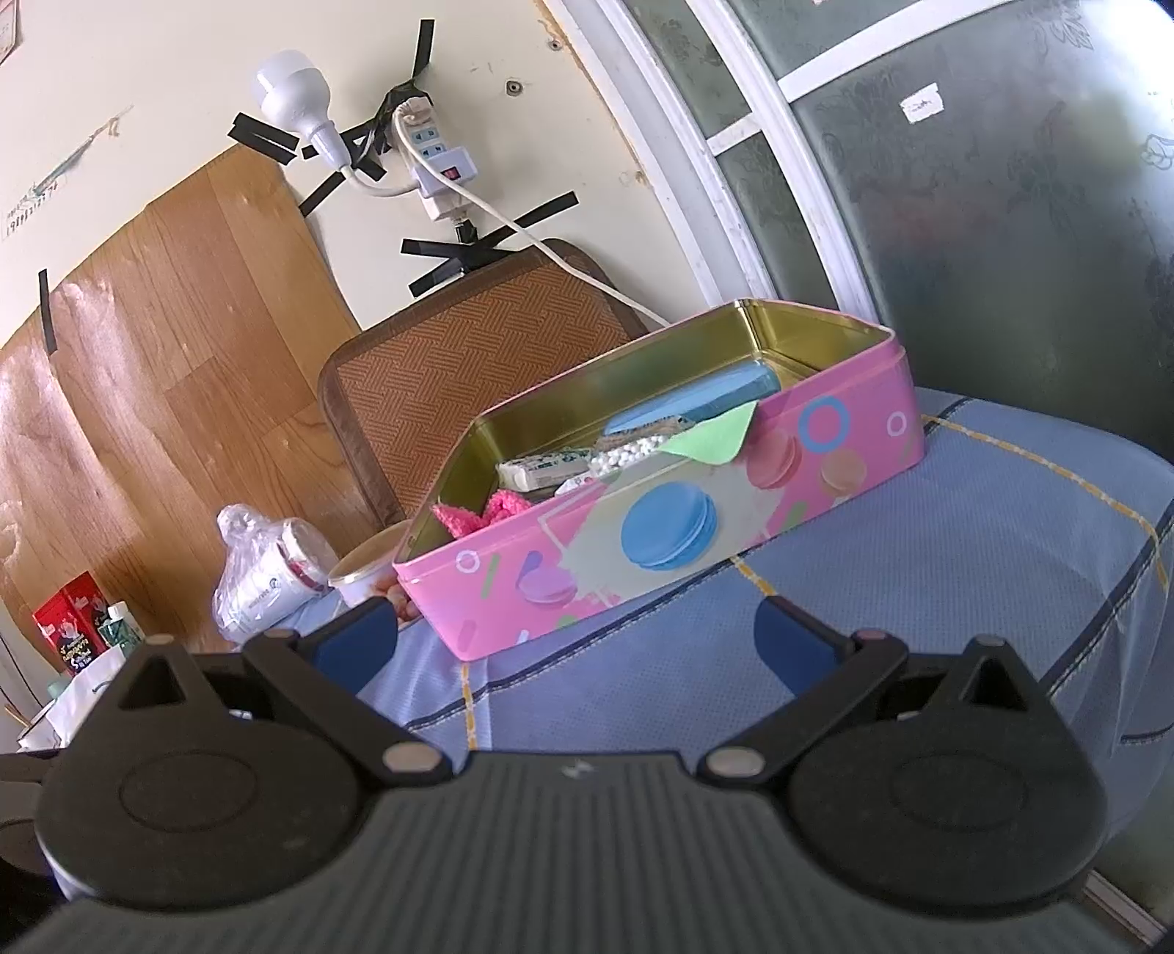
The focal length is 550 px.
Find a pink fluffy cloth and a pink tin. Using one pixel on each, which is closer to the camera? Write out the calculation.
Pink fluffy cloth: at (458, 518), depth ≈ 28.6 cm
Pink tin: at (841, 425), depth ≈ 23.9 cm
Comparison: 23.9 < 28.6
Answer: pink tin
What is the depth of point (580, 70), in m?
0.581
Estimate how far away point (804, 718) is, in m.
0.062
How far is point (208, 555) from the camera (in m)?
0.582
